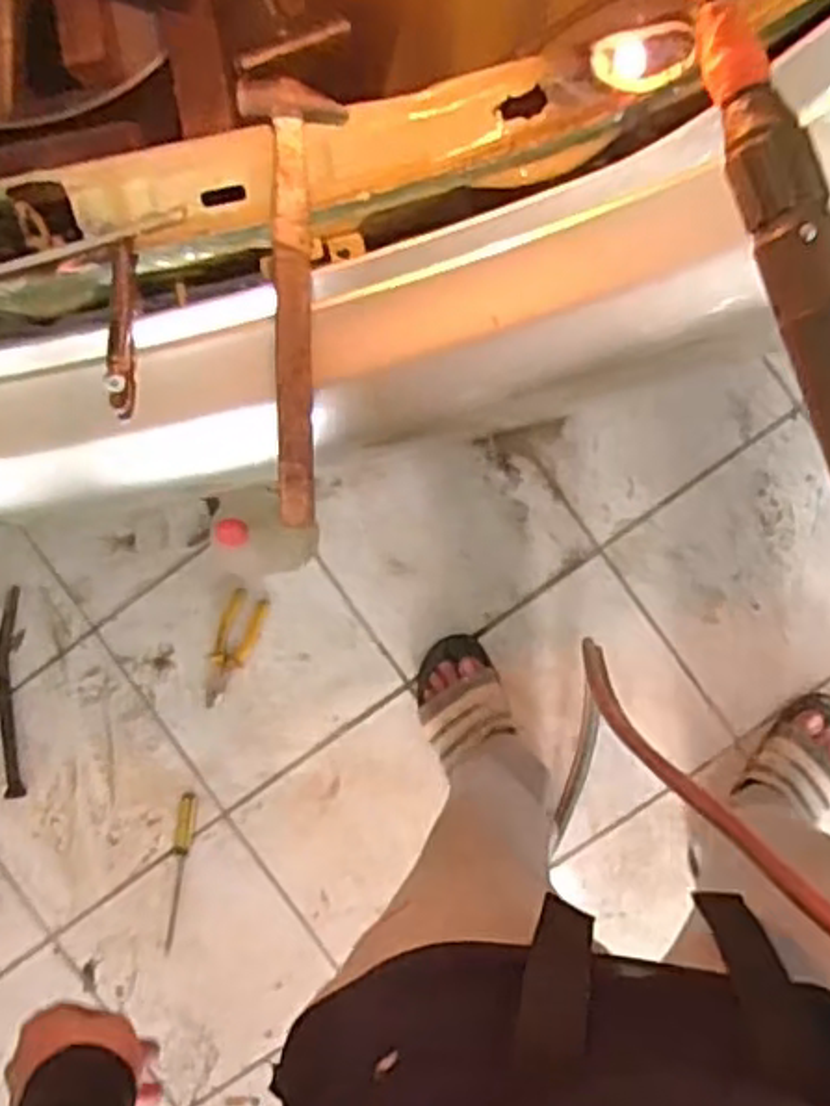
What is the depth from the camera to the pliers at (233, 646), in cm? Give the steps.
Opposite edges: (250, 591), (210, 706)
Actual span across the line of sight ≈ 16.2 cm
Span in pixels = √((250 − 210)² + (706 − 591)²) = 122 px
Focal length ≈ 1040 px
Distance from the camera = focal length × actual span ÷ span in pixels = 1040 × 16.2 ÷ 122 = 138.1 cm
